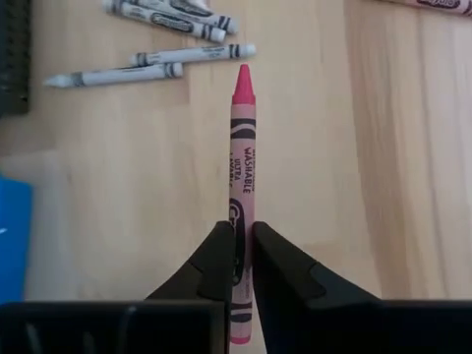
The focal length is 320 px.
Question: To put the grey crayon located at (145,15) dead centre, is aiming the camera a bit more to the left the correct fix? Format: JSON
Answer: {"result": "yes"}

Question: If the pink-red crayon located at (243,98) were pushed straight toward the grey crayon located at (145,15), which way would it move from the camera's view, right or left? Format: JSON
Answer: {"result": "left"}

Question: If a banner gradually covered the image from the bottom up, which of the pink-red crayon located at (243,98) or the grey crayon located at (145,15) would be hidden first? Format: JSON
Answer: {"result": "the pink-red crayon"}

